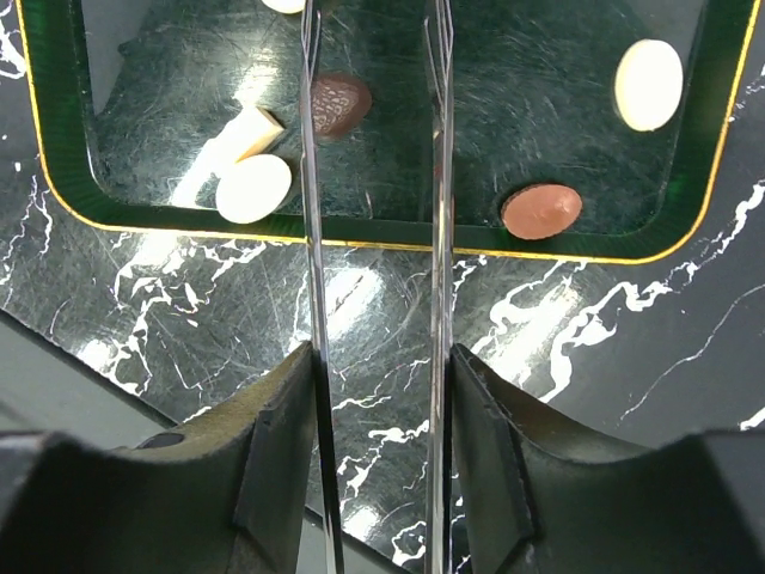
Operator: The brown round at (540,212) width?
Robot: 2.5 centimeters.
Operator: What's the overall length of the brown round at (540,212)?
A: 3.7 centimeters
B: 5.7 centimeters
C: 13.3 centimeters
D: 8.7 centimeters
Robot: A
Operator: How far are the black gold-rimmed rectangular tray at (136,80) and the brown round at (540,212) from each other?
A: 20.6 centimeters
B: 44.1 centimeters
Robot: A
